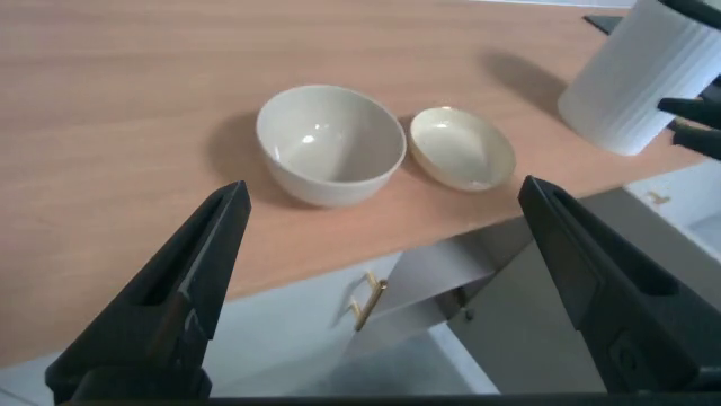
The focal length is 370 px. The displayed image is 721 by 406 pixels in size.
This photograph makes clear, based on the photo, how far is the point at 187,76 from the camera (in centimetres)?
43.1

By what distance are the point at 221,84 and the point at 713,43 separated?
0.607 m

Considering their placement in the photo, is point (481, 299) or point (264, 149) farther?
point (481, 299)

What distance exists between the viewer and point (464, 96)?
22.67 inches

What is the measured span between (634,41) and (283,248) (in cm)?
55.6

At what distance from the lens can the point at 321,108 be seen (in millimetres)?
384

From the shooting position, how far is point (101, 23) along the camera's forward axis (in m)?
0.461

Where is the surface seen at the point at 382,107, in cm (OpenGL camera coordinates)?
(2.4, 10.5, -38.3)

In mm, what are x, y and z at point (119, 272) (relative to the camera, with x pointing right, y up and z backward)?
(-170, -46, -258)

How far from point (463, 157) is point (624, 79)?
28.5 centimetres

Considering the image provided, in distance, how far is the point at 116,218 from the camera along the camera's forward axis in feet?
0.938

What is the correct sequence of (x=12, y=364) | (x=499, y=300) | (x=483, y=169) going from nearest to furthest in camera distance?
(x=12, y=364)
(x=483, y=169)
(x=499, y=300)

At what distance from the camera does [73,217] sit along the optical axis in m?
0.277

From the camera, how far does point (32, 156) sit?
30.3 cm

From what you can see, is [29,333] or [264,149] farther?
[264,149]

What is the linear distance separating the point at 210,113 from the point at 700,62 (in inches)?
24.10

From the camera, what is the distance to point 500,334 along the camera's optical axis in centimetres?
87.7

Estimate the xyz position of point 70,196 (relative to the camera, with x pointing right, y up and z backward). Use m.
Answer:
(-0.230, 0.009, -0.287)

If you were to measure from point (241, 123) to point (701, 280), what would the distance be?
663 millimetres

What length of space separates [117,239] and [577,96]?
65.8 centimetres

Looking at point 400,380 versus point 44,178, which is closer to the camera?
point 44,178

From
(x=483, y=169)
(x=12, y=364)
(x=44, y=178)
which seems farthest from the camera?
(x=483, y=169)

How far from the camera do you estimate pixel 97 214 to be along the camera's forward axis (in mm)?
283
